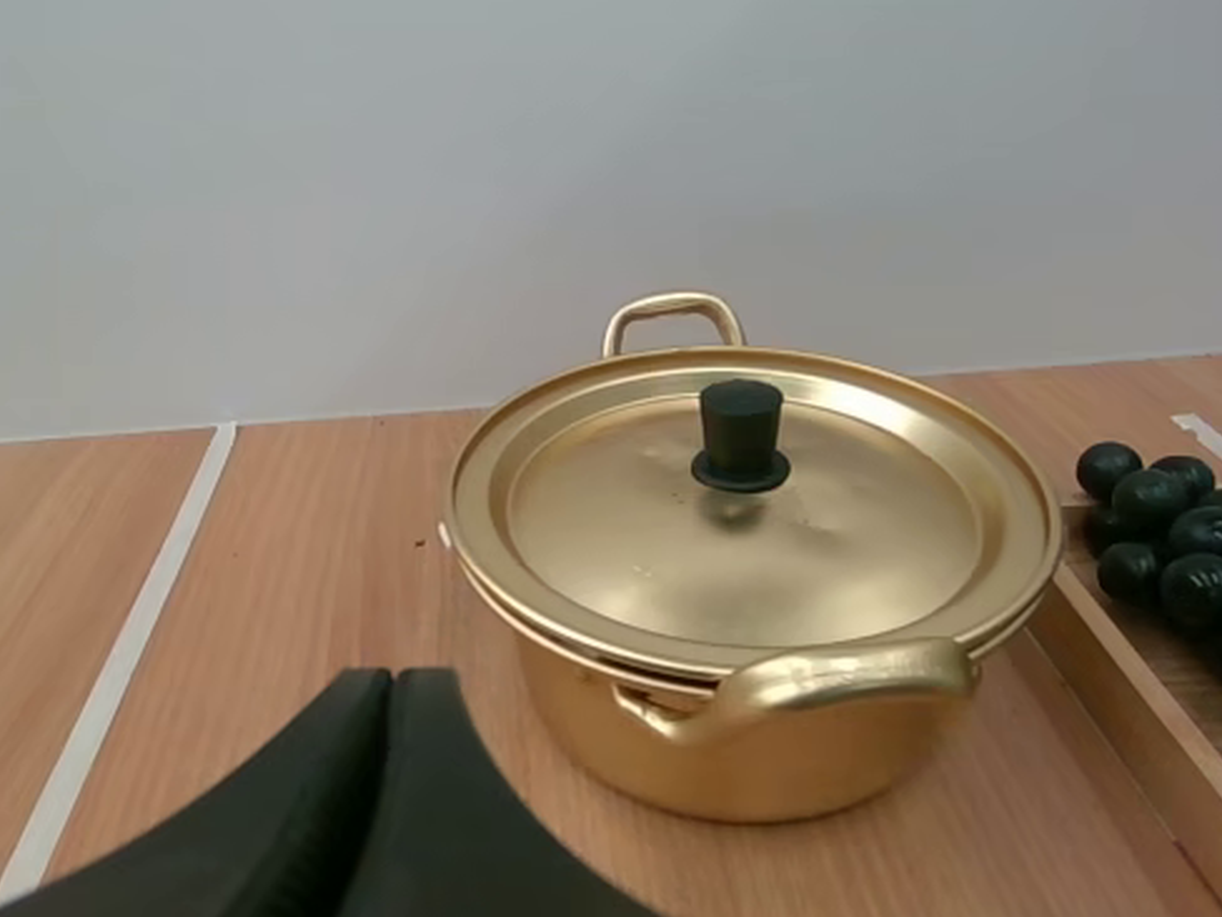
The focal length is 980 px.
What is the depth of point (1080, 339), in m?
0.483
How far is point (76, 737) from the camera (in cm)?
31.7
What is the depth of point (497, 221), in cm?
45.0
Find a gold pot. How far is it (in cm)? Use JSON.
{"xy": [770, 752], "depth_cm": 23.7}
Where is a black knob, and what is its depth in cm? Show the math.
Location: (737, 429)
Edges: (741, 379), (741, 492)
Apparent span = 492 - 379 = 113 px
Physical span: about 3.1 cm
Depth = focal length * physical span / apparent span = 980 * 3.1 / 113 = 26.9 cm
